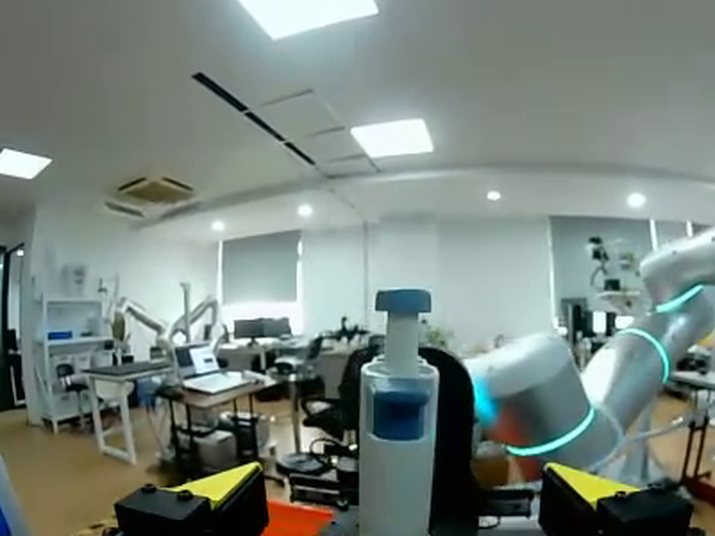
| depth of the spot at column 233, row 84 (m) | 2.19 |
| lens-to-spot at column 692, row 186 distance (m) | 2.84 |
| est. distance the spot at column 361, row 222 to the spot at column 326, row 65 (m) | 3.56 |
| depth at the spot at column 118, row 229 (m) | 4.62 |
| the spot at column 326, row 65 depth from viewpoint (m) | 2.09 |
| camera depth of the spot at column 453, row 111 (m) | 2.62 |
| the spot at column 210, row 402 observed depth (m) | 1.74 |
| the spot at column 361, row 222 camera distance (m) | 5.59 |
